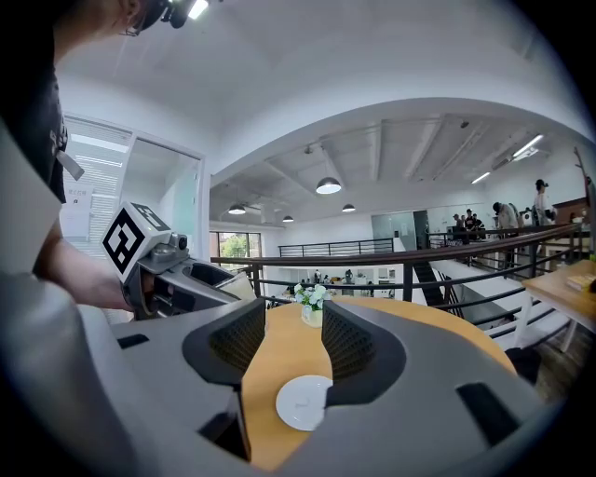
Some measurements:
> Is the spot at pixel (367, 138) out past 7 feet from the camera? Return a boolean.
true
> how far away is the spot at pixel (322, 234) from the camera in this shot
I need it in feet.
20.2 feet
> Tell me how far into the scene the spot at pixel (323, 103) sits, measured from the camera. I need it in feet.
3.4 feet
